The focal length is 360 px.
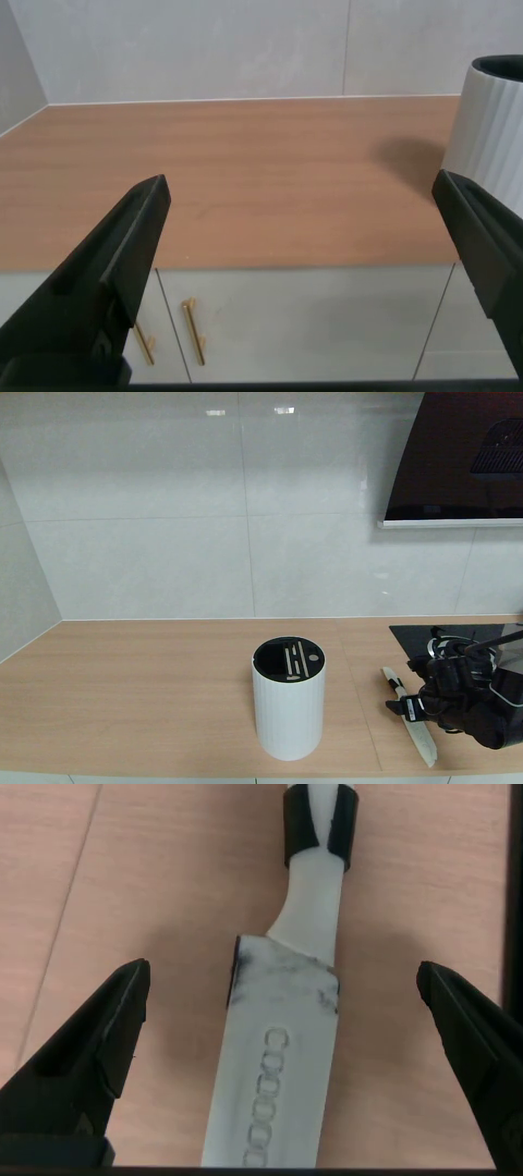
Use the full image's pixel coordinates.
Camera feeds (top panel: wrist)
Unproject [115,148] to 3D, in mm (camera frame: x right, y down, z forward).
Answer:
(-290, -94, 721)

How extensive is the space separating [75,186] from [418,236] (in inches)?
21.32

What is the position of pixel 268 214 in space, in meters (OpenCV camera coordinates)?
(0.010, 0.028, 0.515)

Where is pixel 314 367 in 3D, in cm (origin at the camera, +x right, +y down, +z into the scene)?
(9.4, 30.6, 62.1)

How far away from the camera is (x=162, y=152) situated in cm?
69.5

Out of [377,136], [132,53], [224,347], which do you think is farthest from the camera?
[132,53]

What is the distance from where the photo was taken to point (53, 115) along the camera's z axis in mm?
894

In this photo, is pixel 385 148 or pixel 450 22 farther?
pixel 450 22

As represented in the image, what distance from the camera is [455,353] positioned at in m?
0.60

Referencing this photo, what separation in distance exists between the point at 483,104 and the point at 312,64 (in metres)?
0.56

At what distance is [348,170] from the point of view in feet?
2.01

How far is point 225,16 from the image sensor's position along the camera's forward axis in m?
0.84

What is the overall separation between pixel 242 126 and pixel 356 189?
0.34 metres

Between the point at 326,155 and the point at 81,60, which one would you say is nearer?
the point at 326,155

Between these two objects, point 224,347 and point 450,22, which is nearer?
point 224,347

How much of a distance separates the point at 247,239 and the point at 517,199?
0.34m

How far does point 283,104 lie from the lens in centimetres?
90.9

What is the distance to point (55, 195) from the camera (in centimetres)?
58.2

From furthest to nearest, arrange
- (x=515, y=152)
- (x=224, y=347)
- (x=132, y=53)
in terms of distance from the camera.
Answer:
(x=132, y=53), (x=224, y=347), (x=515, y=152)

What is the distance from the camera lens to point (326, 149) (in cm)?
68.5

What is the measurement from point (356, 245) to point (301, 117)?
457 mm

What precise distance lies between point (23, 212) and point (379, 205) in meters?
0.54

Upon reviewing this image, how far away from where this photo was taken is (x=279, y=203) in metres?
0.54
